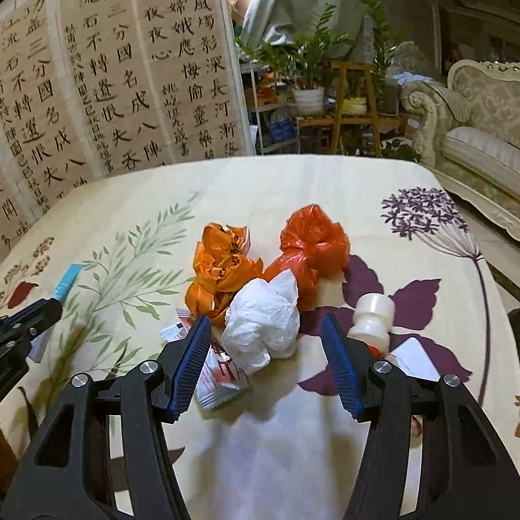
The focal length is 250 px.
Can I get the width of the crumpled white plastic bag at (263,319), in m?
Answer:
0.044 m
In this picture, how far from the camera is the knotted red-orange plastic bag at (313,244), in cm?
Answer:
16.5 cm
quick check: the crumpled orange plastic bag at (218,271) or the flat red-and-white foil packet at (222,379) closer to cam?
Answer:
the flat red-and-white foil packet
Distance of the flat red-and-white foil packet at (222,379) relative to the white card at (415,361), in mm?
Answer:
113 mm
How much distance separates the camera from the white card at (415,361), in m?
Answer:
0.117 m
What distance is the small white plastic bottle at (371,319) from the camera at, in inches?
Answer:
5.1 in
